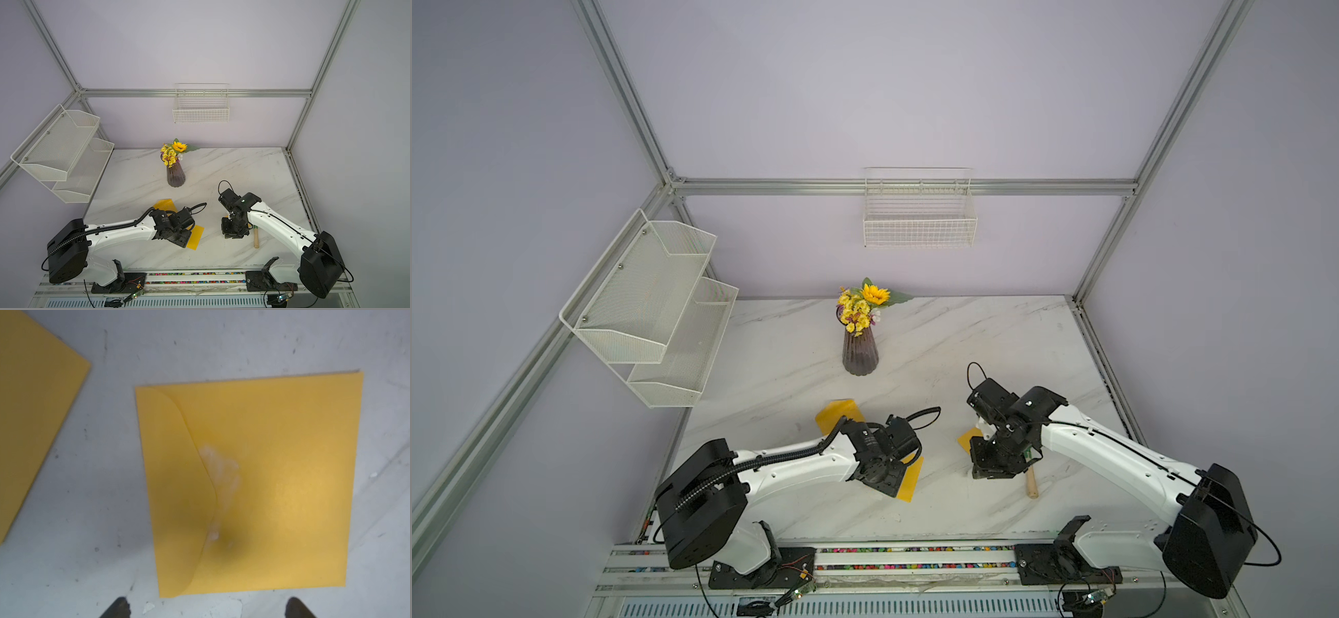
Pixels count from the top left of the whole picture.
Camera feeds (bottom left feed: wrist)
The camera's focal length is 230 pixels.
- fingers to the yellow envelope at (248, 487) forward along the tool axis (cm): 4.5
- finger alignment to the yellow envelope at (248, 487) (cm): right 2.1, up 3.2
